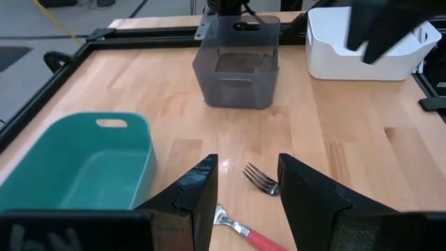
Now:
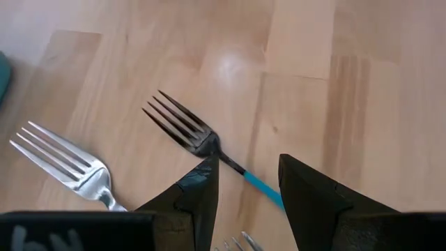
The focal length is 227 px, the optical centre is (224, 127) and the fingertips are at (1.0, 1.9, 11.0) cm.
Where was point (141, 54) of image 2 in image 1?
[227, 148]
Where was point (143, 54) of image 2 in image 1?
[228, 148]
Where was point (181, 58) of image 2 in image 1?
[249, 149]
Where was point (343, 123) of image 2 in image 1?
[339, 173]
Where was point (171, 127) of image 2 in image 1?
[255, 183]
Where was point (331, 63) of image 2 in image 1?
[324, 145]
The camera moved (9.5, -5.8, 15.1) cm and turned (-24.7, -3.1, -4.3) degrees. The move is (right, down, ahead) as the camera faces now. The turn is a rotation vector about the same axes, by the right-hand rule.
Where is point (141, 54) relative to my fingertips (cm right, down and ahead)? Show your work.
Match in image 1: (227, 148)
Lens distortion: small
Corrected for the turn = (227, 148) rotated by (24.7, 3.1, 4.3) degrees = (242, 48)
Disparity in x = 242 - 141 = 101 px
Pixels from centre = 242 - 224 = 18 px
Depth = (focal length * move right - pixels from centre * move ahead) / disparity = (227 * 9.5 - 18 * 15.1) / 101 = (2156.5 - 271.8) / 101 = 1884.7 / 101 = 18.7 cm
Right of the camera ≈ -7.0 cm
Down from the camera ≈ -6.1 cm
From the fingertips = (right, down, depth) - fingertips = (-7.0, -6.1, 18.7) - (1.0, 1.9, 11.0) = (-8.0, -8.0, 7.7) cm
Would closing now pinch that exact spot? no
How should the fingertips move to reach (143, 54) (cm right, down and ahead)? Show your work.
Match in image 1: (228, 148)
Lens distortion: small
Corrected for the turn = (228, 148) rotated by (24.7, 3.1, 4.3) degrees = (243, 48)
Disparity in x = 243 - 143 = 100 px
Pixels from centre = 243 - 224 = 19 px
Depth = (focal length * move right - pixels from centre * move ahead) / disparity = (227 * 9.5 - 19 * 15.1) / 100 = (2156.5 - 286.9) / 100 = 1869.6 / 100 = 18.7 cm
Right of the camera ≈ -6.8 cm
Down from the camera ≈ -6.1 cm
From the fingertips = (right, down, depth) - fingertips = (-6.8, -6.1, 18.7) - (1.0, 1.9, 11.0) = (-7.8, -8.0, 7.7) cm
Would closing now pinch that exact spot? no
